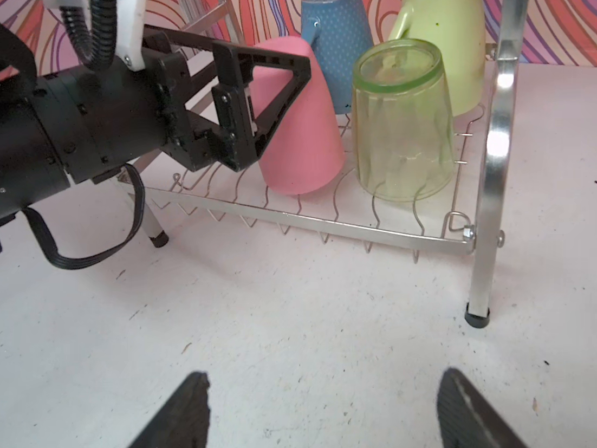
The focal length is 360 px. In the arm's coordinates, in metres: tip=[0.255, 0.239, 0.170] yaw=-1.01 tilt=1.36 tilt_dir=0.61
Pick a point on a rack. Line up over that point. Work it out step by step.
Rack: at (502, 111)
Going straight down, the gripper lands: below the picture
Error right in the picture: about 0.095 m
Error up in the picture: about 0.122 m
Picture right, in the arm's axes = (cos(yaw), sin(yaw)) = (cos(-1.01), sin(-1.01)) = (0.532, -0.847)
Picture up, in the arm's axes = (-sin(yaw), cos(yaw)) = (0.847, 0.532)
Move = error right * picture right + error up * picture up = 0.095 * (0.532, -0.847) + 0.122 * (0.847, 0.532) = (0.154, -0.016) m
Goal = tip + move = (0.255, 0.239) + (0.154, -0.016) = (0.409, 0.223) m
Distance to move = sqrt(0.154^2 + (-0.016)^2) = 0.155 m
Lined up already (within 0.02 m)? 0.155 >= 0.02, so no
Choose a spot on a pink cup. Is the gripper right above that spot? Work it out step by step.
Pink cup: at (312, 140)
Going straight down, the gripper lands: below the picture
Error right in the picture: about -0.014 m
Error up in the picture: about 0.201 m
Picture right, in the arm's axes = (cos(yaw), sin(yaw)) = (cos(-1.01), sin(-1.01)) = (0.532, -0.847)
Picture up, in the arm's axes = (-sin(yaw), cos(yaw)) = (0.847, 0.532)
Move = error right * picture right + error up * picture up = -0.014 * (0.532, -0.847) + 0.201 * (0.847, 0.532) = (0.163, 0.119) m
Goal = tip + move = (0.255, 0.239) + (0.163, 0.119) = (0.418, 0.358) m
Distance to move = sqrt(0.163^2 + 0.119^2) = 0.202 m
Lined up (within 0.02 m)? 0.202 >= 0.02, so no
